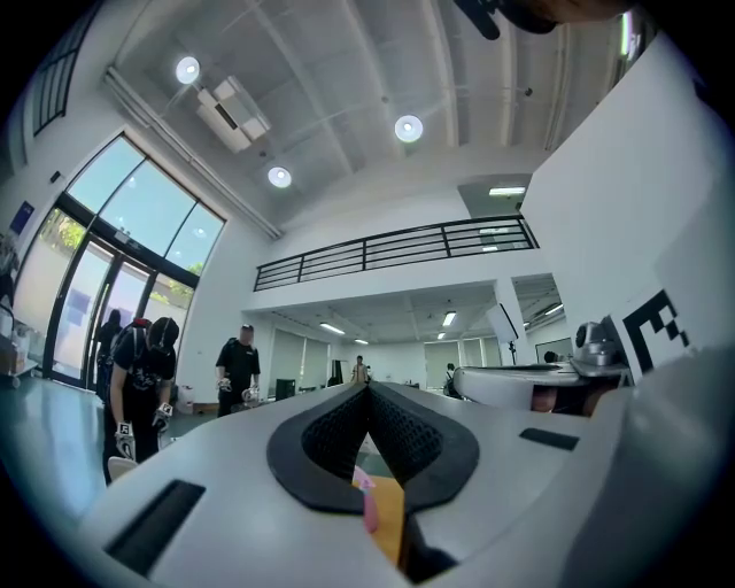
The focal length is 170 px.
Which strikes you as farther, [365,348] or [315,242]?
[365,348]

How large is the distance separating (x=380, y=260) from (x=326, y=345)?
4936mm

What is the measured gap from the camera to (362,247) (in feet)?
10.339

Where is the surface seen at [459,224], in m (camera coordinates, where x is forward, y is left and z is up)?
(2.655, -1.592, 1.263)

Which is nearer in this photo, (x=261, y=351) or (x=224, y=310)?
(x=224, y=310)

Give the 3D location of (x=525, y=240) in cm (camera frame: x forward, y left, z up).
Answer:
(219.1, -258.8, 93.9)

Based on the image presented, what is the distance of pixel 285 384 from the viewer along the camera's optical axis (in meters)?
3.955

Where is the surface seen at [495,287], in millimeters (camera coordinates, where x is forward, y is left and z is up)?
(2135, -1814, 143)

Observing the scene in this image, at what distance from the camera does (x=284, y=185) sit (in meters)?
3.132

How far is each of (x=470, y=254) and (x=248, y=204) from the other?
4.762m

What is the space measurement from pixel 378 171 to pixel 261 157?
9.588 feet

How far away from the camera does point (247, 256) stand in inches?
147.46

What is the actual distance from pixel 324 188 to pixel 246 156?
7.164 ft

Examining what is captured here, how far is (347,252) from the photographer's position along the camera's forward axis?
10.578 ft

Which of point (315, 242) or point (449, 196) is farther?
point (315, 242)

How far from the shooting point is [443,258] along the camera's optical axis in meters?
2.395

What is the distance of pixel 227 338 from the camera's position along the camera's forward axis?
307.9 cm

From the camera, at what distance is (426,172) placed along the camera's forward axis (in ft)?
10.484

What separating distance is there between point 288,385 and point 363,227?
13.903ft

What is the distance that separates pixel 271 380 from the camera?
13.278 feet

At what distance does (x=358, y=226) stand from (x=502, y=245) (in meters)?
2.762
